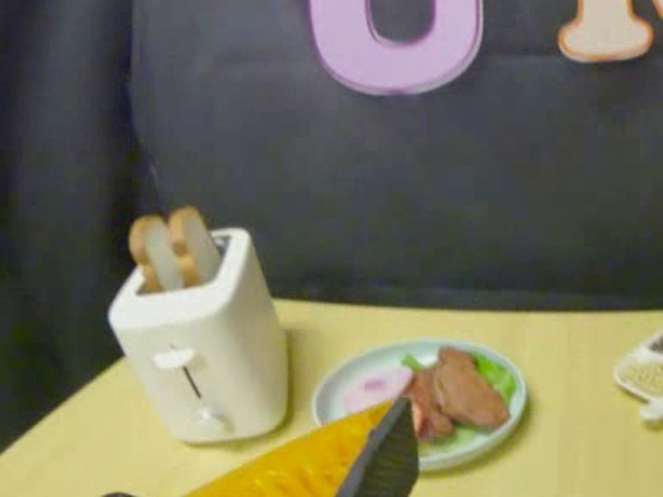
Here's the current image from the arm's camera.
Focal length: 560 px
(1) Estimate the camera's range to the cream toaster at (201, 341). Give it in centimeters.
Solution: 47.7 centimeters.
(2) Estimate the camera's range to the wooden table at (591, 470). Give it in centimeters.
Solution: 38.9 centimeters.
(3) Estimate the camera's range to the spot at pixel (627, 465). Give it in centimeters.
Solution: 38.0 centimeters.
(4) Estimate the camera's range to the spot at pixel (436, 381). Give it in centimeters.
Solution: 51.5 centimeters.
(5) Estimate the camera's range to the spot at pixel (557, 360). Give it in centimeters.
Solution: 55.3 centimeters.
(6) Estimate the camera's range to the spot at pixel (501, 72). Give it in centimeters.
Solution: 65.8 centimeters.
